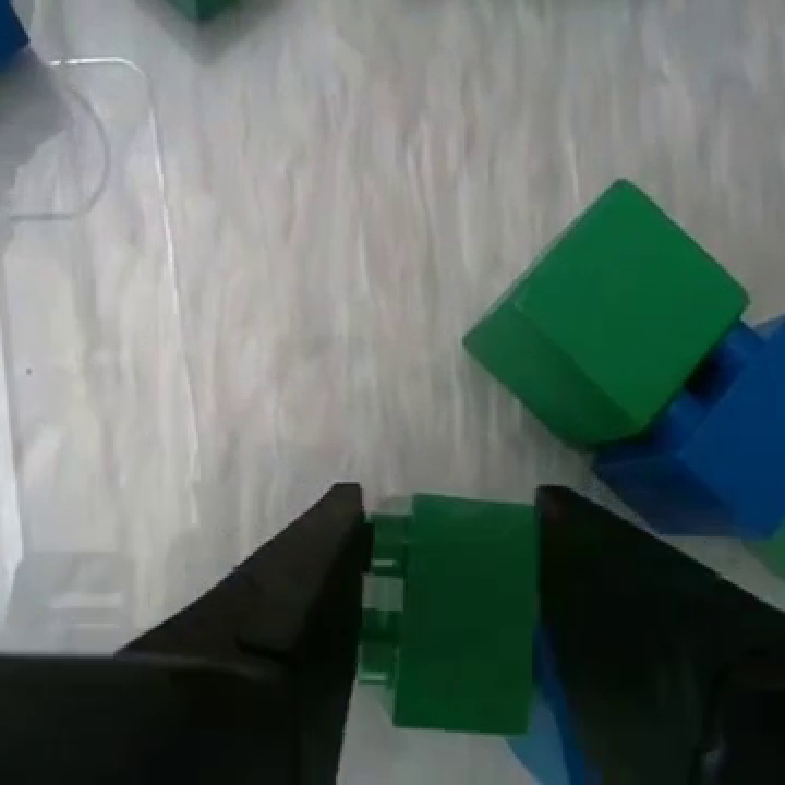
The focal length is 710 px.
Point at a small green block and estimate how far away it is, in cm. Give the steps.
Location: (456, 622)
Edges: (442, 729), (459, 498)
Size in the image = sqrt((459 - 442)**2 + (729 - 498)**2) = 232 px
True size ~ 3.1 cm
Depth = focal length * true size / size in the image = 710 * 3.1 / 232 = 9.5 cm
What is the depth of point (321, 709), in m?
0.076
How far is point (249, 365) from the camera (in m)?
0.132
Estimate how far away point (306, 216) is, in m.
0.137
